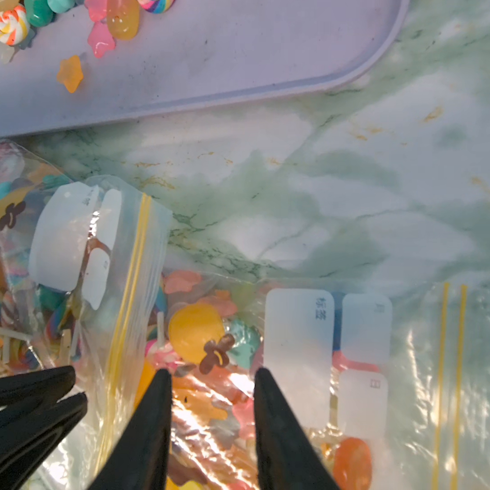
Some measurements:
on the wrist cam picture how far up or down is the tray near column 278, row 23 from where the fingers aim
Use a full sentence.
In the gripper frame, the tray near column 278, row 23's up/down displacement from the approach line is 100 mm up.
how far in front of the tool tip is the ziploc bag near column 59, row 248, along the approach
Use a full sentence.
For the fingertips to be even with the ziploc bag near column 59, row 248, the arm must advance 79 mm.
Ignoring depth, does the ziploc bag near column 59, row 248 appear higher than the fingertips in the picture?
Yes.
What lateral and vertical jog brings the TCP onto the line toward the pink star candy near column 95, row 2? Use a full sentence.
The planar move that aligns the end effector with the pink star candy near column 95, row 2 is 72 mm to the left and 115 mm up.
